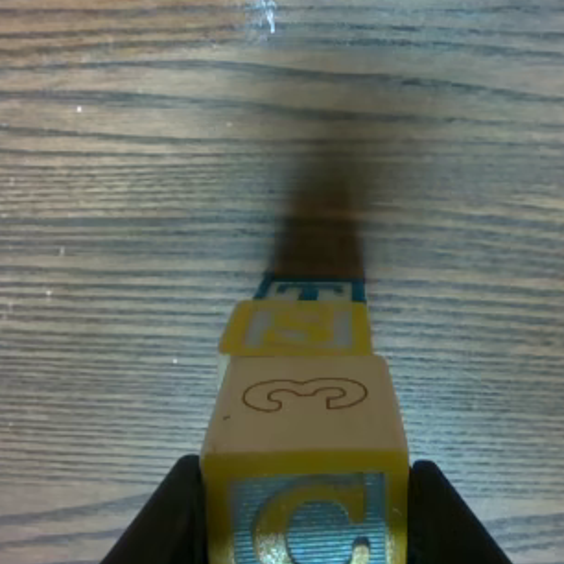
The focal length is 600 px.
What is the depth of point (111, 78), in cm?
15.8
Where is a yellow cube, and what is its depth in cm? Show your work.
Location: (306, 443)
Edges: (205, 481), (406, 481)
Span in the image = 406 - 205 = 201 px
Physical span ~ 2.8 cm
Depth = focal length * physical span / span in the image = 600 * 2.8 / 201 = 8.4 cm
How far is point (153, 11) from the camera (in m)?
0.152
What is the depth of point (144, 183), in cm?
16.5
